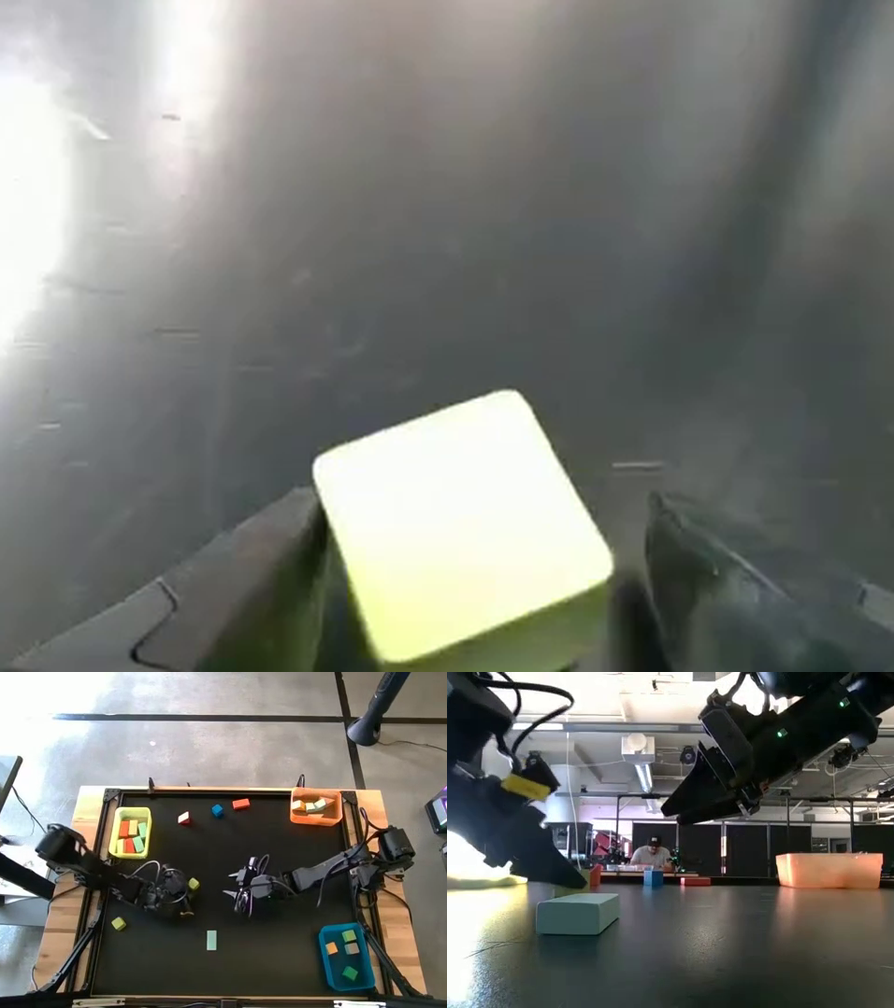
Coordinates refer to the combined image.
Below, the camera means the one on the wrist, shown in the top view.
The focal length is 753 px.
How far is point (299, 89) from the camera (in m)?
0.21
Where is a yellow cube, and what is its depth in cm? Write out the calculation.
Location: (464, 549)
Opposite edges: (351, 597), (588, 515)
Apparent span = √((588 − 351)² + (597 − 515)²) = 251 px
Real span ≈ 3.1 cm
Distance from the camera = focal length × real span ÷ apparent span = 753 × 3.1 ÷ 251 = 9.3 cm
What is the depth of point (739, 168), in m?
0.19
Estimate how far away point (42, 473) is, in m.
0.14
